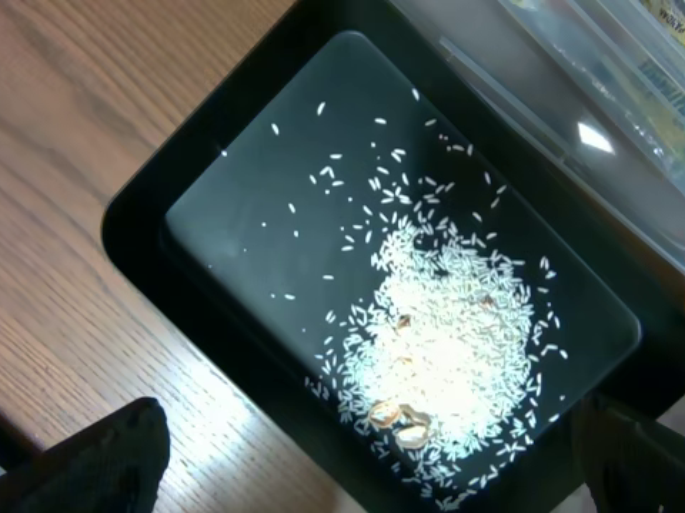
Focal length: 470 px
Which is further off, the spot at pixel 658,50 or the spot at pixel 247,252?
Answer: spot at pixel 247,252
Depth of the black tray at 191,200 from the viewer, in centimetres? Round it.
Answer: 27
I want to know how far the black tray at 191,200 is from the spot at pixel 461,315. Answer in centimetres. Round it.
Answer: 17
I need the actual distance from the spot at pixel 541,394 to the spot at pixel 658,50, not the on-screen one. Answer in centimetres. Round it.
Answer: 19
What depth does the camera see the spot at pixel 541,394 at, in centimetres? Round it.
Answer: 27
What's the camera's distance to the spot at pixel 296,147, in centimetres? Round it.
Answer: 27
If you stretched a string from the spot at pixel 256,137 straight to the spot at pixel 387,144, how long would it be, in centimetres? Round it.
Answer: 7
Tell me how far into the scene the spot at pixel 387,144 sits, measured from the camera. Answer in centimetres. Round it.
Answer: 26
